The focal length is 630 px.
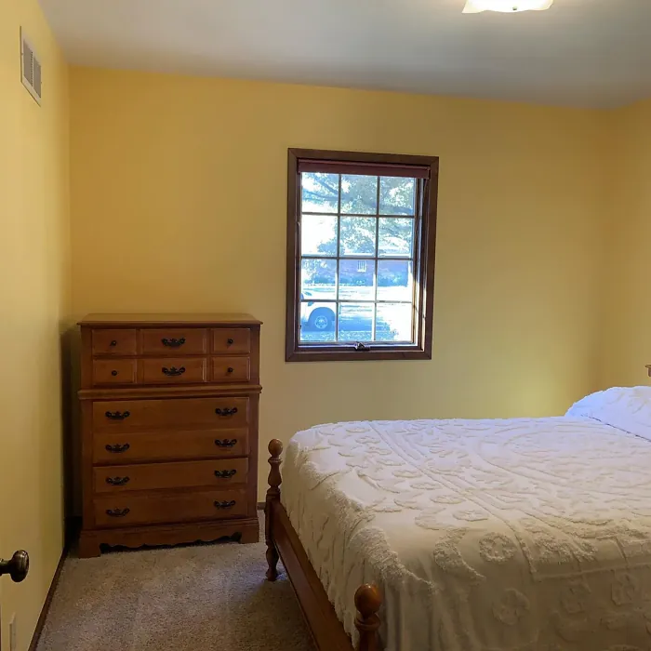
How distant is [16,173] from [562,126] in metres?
3.29

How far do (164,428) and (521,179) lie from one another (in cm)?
265

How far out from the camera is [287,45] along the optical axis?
2986 mm

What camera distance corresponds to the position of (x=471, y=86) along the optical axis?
3607 mm

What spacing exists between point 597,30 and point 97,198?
2.60 metres

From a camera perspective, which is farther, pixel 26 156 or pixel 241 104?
pixel 241 104

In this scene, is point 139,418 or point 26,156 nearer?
point 26,156

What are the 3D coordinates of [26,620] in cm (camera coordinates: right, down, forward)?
(-106, 105, 225)

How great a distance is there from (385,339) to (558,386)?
4.02 ft

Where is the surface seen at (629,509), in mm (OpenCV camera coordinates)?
(965, 584, 2016)

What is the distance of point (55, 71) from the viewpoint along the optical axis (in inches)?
116

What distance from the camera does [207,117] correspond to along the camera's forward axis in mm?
3568

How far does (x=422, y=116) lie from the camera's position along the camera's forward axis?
151 inches

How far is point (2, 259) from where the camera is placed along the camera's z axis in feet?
6.23

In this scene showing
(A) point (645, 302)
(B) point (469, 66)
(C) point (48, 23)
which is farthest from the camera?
(A) point (645, 302)

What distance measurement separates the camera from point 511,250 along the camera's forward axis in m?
4.06

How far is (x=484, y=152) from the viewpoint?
156 inches

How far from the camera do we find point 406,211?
3973 millimetres

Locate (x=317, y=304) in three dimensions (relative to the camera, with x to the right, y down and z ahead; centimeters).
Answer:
(-5, -13, 391)

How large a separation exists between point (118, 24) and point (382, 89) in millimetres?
1568

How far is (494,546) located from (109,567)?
2.04 metres

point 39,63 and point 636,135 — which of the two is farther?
point 636,135

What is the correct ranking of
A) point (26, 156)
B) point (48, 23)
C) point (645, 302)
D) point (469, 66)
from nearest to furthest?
point (26, 156)
point (48, 23)
point (469, 66)
point (645, 302)
